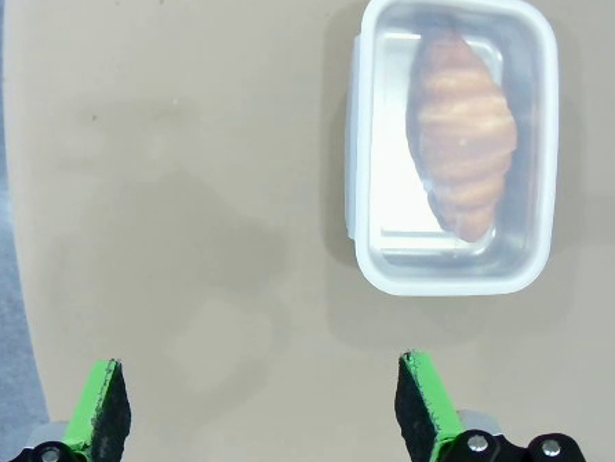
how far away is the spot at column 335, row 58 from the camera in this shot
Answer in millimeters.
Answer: 338 mm
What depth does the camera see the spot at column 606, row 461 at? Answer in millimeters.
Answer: 423 mm
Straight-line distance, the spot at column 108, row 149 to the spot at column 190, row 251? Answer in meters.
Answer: 0.096 m
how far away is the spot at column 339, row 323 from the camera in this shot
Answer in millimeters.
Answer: 373 mm
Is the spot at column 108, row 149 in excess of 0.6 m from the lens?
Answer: Nope
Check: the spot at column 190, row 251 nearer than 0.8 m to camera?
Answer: Yep
